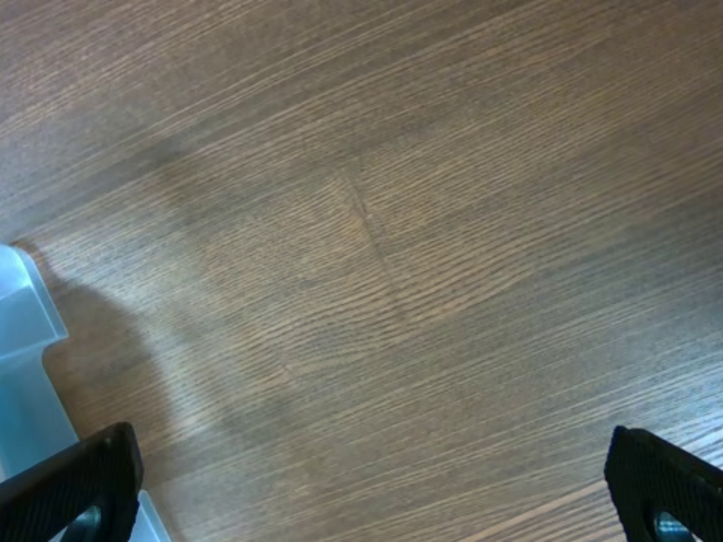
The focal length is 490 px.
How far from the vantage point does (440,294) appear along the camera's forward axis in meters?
0.276

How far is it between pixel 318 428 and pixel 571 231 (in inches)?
7.20

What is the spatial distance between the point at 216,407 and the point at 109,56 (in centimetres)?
21.8

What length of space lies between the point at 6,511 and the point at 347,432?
0.759 ft

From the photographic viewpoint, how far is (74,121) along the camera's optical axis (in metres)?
0.299

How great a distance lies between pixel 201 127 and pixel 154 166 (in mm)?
36

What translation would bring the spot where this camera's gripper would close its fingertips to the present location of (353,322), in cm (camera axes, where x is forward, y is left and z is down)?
(18.7, 0.9, -0.5)

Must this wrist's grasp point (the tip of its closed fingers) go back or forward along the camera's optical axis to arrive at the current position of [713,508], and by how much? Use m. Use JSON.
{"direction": "back", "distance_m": 0.030}

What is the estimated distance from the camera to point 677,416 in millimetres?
262

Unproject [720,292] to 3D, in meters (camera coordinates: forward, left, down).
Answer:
(0.259, -0.199, 0.012)

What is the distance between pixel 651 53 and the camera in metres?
0.262

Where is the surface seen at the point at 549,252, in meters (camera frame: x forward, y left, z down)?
(0.269, -0.105, -0.011)

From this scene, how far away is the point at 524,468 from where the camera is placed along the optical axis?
27.2 centimetres

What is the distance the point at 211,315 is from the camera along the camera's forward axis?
0.291 metres

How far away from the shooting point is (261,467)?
0.949 feet

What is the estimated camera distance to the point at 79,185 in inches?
11.78

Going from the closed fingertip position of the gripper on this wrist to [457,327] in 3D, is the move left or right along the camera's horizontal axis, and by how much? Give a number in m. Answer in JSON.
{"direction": "right", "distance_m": 0.050}

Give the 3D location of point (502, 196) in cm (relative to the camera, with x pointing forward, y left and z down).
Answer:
(27.2, -8.0, -4.2)

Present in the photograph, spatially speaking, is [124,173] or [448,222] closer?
[448,222]

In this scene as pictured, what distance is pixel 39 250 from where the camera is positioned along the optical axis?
0.302 meters

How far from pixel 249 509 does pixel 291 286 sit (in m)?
0.134

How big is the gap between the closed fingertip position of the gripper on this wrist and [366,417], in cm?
19.4

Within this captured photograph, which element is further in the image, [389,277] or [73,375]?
[73,375]

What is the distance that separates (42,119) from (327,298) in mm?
204
